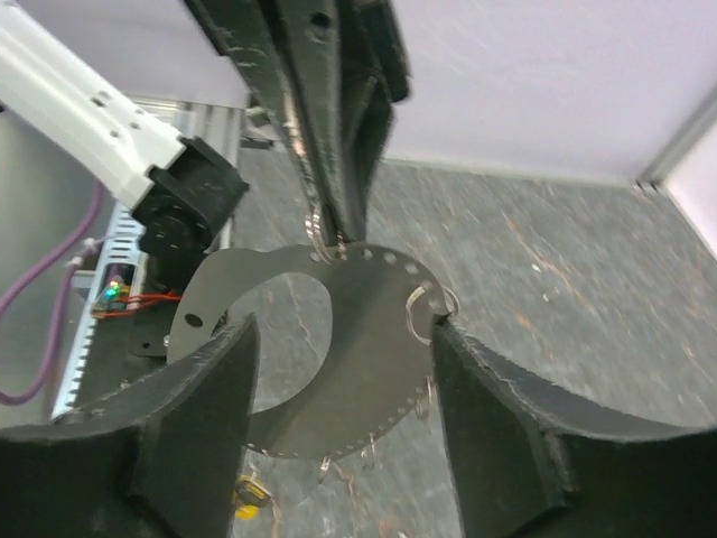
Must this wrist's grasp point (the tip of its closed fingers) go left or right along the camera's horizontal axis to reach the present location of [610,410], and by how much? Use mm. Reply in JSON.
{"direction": "right", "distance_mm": 45}

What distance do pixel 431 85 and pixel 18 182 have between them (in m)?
0.54

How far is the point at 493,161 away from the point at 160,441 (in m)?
0.83

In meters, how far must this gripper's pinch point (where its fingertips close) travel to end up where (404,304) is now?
0.04

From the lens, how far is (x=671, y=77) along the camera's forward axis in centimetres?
73.3

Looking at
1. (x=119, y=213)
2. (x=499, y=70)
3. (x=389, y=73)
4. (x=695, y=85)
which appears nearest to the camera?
(x=389, y=73)

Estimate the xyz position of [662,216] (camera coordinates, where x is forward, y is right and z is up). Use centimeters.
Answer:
(76.9, 48.0, 8.2)

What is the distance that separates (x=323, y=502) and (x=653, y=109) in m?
0.77

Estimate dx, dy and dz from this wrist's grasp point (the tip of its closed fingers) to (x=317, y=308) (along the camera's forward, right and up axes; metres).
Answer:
(0.360, -0.039, -0.025)

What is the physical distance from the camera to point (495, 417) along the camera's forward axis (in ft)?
0.28

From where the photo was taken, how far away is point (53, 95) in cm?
34.4

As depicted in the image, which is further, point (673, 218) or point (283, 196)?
point (673, 218)

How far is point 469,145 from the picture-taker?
2.618 ft

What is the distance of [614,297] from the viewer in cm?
62.3

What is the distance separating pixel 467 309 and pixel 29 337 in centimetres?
43.6

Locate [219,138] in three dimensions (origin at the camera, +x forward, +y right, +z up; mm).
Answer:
(653, -189, 177)

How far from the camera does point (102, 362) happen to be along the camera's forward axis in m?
0.42

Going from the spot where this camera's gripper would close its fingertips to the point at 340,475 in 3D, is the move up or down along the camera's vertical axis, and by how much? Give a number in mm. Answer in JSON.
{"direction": "down", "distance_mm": 157}

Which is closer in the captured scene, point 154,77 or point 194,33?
point 194,33

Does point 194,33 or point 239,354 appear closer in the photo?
point 239,354

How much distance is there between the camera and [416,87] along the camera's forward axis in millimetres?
710

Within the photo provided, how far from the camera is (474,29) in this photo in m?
0.65

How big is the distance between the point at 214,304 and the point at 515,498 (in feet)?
0.46

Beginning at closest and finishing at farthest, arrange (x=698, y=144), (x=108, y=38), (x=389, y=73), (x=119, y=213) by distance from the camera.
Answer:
(x=389, y=73), (x=119, y=213), (x=108, y=38), (x=698, y=144)

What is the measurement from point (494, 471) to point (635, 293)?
64.7 cm

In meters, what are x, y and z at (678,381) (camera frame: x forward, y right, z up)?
(0.555, 0.365, -0.129)

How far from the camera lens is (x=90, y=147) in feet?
1.19
